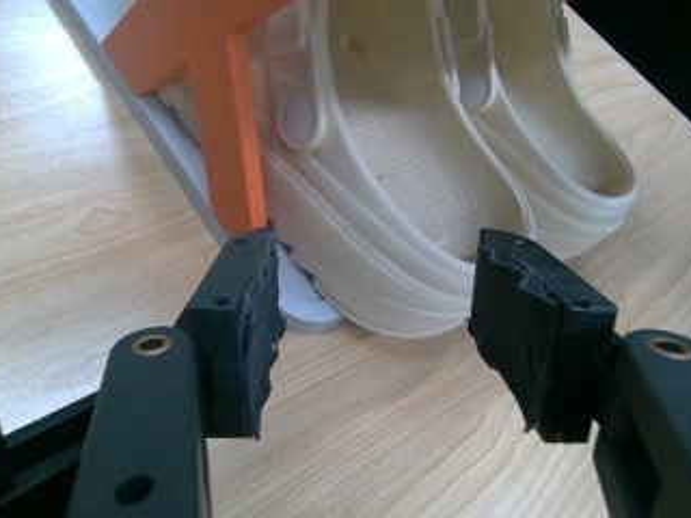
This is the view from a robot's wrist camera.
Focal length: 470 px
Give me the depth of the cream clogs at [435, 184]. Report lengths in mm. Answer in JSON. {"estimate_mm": 212}
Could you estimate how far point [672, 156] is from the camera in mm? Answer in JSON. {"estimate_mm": 453}
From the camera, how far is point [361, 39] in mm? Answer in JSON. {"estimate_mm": 236}
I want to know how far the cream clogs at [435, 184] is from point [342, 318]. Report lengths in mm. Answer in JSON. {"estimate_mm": 73}
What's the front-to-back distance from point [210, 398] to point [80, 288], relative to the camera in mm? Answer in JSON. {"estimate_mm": 95}
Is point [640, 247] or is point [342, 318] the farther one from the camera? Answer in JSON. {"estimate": "point [640, 247]"}
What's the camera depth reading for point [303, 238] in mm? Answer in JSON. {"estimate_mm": 189}
